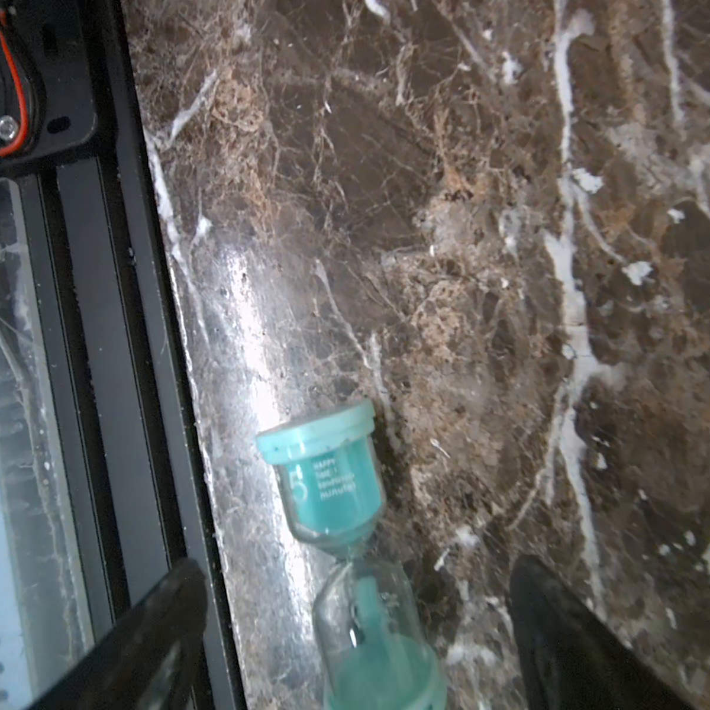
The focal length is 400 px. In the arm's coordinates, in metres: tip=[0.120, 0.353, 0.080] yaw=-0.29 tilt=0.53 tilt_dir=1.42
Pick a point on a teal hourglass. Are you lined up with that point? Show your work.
Teal hourglass: at (331, 485)
Where the gripper would land: (367, 523)
Offset right in the picture: about -0.011 m
Offset up in the picture: about 0.013 m
Picture right, in the arm's axes = (cos(yaw), sin(yaw)) = (cos(-0.29), sin(-0.29)) = (0.958, -0.286)
Picture up, in the arm's axes = (-sin(yaw), cos(yaw)) = (0.286, 0.958)
Move = offset right * picture right + offset up * picture up = -0.011 * (0.958, -0.286) + 0.013 * (0.286, 0.958) = (-0.007, 0.016) m
Target = tip + move = (0.120, 0.353) + (-0.007, 0.016) = (0.113, 0.369) m
Length of the move = sqrt((-0.007)^2 + 0.016^2) = 0.017 m
Lined up (within 0.02 m)? 0.017 < 0.02, so yes
